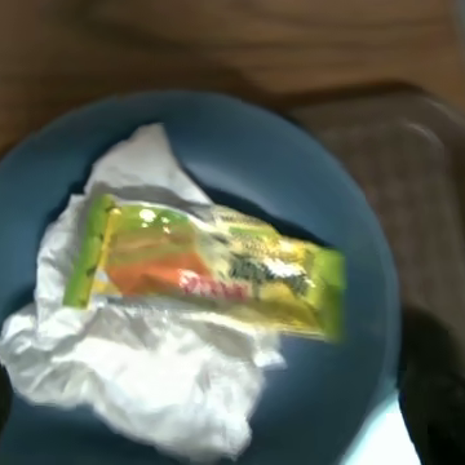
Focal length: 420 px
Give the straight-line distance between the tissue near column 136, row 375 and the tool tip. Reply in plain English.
Close to 11.6cm.
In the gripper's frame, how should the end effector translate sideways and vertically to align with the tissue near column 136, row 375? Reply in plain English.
Go 3.2cm to the left and 7.8cm down.
